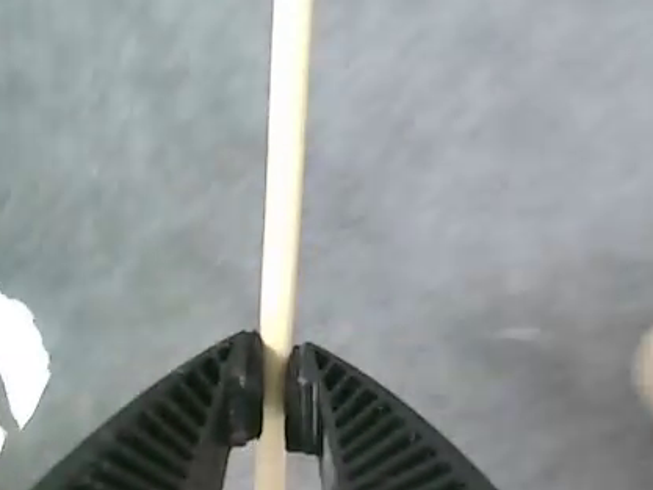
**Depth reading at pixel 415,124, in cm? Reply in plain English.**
Depth: 25.5 cm.

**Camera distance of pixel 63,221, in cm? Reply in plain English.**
Pixel 63,221 sits about 24.4 cm away.

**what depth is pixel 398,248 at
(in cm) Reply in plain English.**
About 25.0 cm.

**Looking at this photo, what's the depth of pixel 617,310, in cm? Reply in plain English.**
The camera is 25.3 cm from pixel 617,310.

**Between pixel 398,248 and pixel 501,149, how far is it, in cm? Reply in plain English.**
I'd say 5.3 cm.

